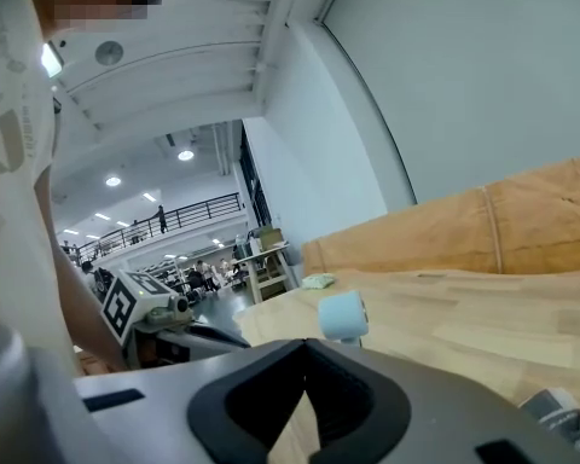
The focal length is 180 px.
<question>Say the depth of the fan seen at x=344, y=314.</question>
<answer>19.4 cm</answer>
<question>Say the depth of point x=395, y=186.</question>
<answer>85.1 cm</answer>
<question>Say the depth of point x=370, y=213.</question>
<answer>93.0 cm</answer>
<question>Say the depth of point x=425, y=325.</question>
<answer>30.4 cm</answer>
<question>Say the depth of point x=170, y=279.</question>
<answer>502.1 cm</answer>
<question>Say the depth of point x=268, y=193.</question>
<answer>292.2 cm</answer>
